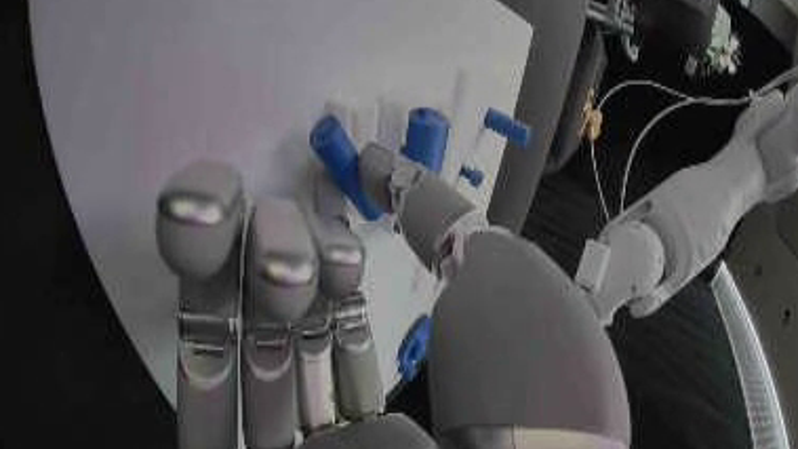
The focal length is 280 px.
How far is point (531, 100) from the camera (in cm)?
35.9
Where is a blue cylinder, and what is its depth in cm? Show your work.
Location: (428, 129)
Endpoints: (407, 135), (445, 142)
Size in pixels = √((445 - 407)² + (142 - 135)²) = 39 px
True size ≈ 2.1 cm
Depth = focal length × true size / size in pixels = 280 × 2.1 / 39 = 15.1 cm
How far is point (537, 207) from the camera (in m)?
1.826
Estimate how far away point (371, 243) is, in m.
0.202
